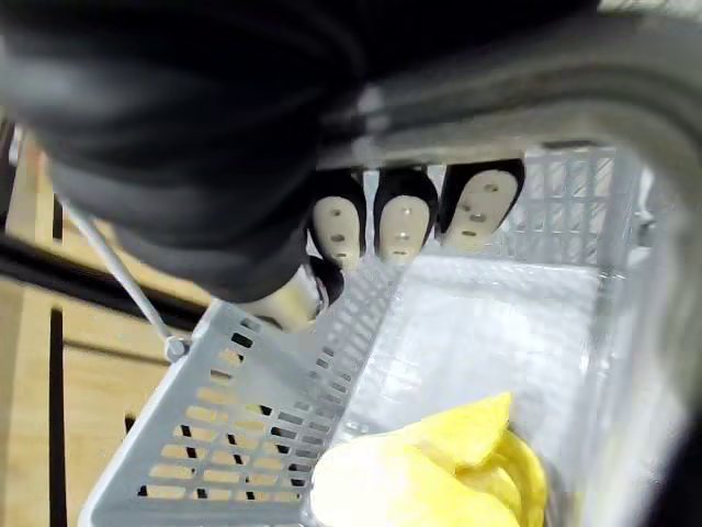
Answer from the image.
The handle seen at (516, 92) appears at a camera distance of 5.5 cm.
Seen from the camera, of pixel (382, 314) and pixel (319, 392) the further one is pixel (382, 314).
For pixel (575, 189) versus pixel (403, 372), the deeper object is pixel (403, 372).
Checking pixel (595, 156) against pixel (313, 219), the farther from the camera turns out to be pixel (595, 156).
The Euclidean distance from pixel (575, 189) to the handle seen at (516, 92) measures 24.1 cm.
Along the camera's viewing axis, pixel (422, 201) is 8.3 cm out.
A straight line from pixel (382, 314) to pixel (319, 392) would be 11.3 cm long.
